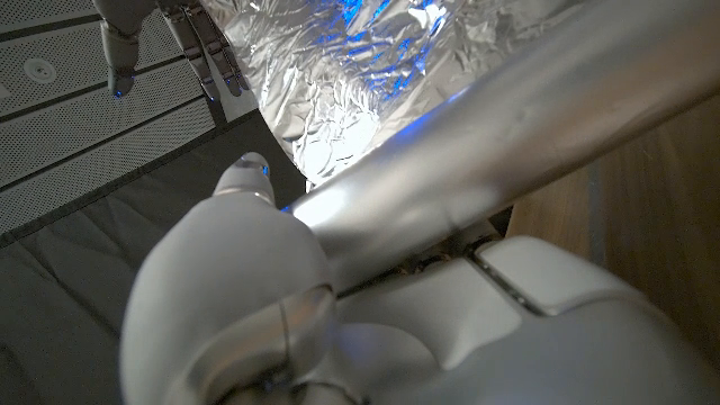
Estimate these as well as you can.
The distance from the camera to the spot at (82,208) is 54.7cm.
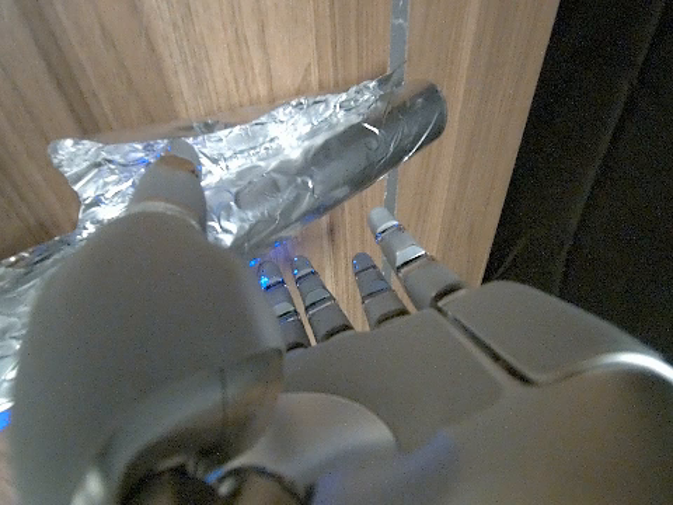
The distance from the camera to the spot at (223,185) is 14.3cm.
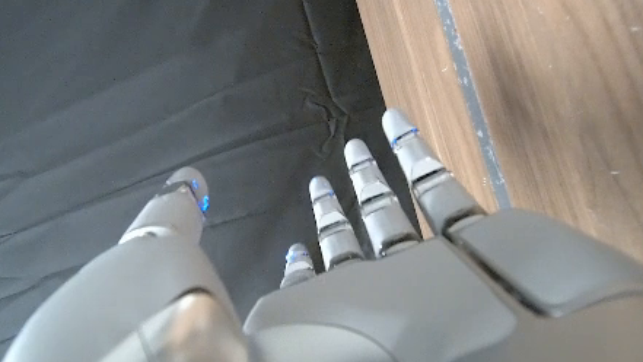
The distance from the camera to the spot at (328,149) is 53.7cm.
